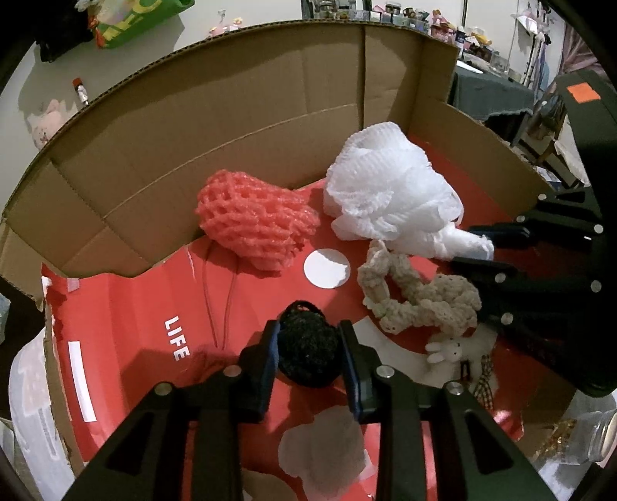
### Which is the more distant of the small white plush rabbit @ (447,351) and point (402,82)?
Point (402,82) is the farther one.

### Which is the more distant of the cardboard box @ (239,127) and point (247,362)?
The cardboard box @ (239,127) is the farther one.

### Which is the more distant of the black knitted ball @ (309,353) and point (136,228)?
Point (136,228) is the farther one.

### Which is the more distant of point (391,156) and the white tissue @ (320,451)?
Point (391,156) is the farther one.

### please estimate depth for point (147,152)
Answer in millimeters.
That's 104 millimeters.

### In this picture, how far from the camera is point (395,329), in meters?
I'd estimate 0.126 meters.

